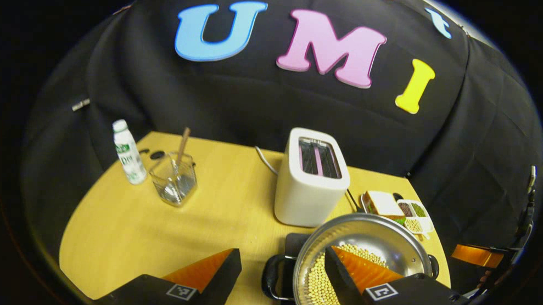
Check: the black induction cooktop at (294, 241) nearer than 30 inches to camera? Yes.
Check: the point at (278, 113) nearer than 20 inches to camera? No.
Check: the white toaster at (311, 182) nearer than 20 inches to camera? Yes.
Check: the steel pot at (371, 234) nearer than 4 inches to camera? No.
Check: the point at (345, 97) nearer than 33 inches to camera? Yes.
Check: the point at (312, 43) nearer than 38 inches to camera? Yes.
